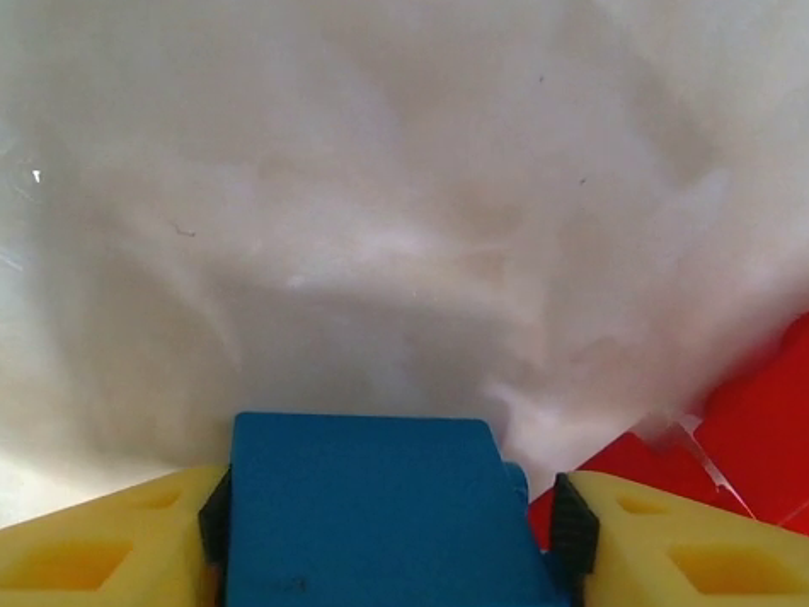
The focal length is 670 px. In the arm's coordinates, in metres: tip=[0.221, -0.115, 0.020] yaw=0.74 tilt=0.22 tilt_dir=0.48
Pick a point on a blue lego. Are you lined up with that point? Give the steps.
Blue lego: pixel (380, 539)
Spot straight below the gripper: (399, 501)
Error right in the image ≈ -0.005 m
Error up in the image ≈ 0.006 m, ignoring height (the point only appears below the landing spot because of the viewpoint)
Image right, in the arm's axes = (cos(yaw), sin(yaw)) = (cos(0.74), sin(0.74)) = (0.738, 0.674)
Image up, in the arm's axes = (-sin(yaw), cos(yaw)) = (-0.674, 0.738)
Move = error right · image right + error up · image up = -0.005 · (0.738, 0.674) + 0.006 · (-0.674, 0.738) = (-0.008, 0.001) m
New position = tip + move = (0.221, -0.115) + (-0.008, 0.001) = (0.213, -0.114) m
Length of the move = √((-0.008)² + 0.001²) = 0.008 m
Lined up (within 0.02 m)? 0.008 < 0.02, so yes
